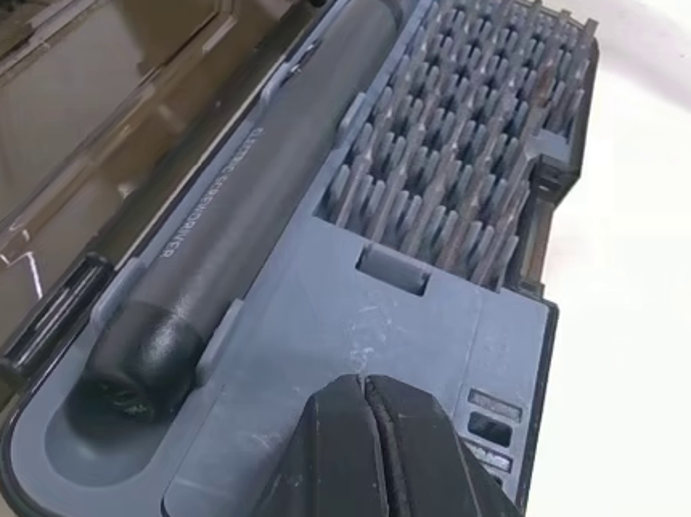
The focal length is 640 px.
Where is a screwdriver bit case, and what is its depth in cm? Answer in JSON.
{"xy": [420, 293], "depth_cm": 12.6}
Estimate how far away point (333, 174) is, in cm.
13.8
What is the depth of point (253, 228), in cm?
11.8
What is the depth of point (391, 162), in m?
0.14
